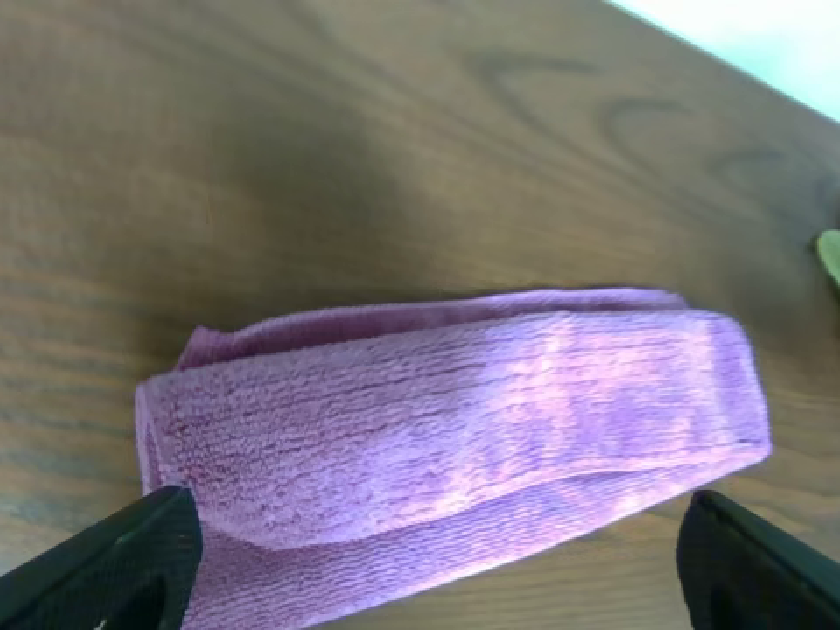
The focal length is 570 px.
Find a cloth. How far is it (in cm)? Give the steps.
Location: (450, 429)
Endpoints: (432, 303), (475, 573)
Span in pixels = sqrt((475 - 432)**2 + (573 - 303)**2) = 273 px
Actual span ~ 11.7 cm
Distance from the camera = focal length * actual span / span in pixels = 570 * 11.7 / 273 = 24.4 cm
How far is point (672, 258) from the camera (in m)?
0.359
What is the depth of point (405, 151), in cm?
28.3
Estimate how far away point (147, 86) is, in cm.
23.1
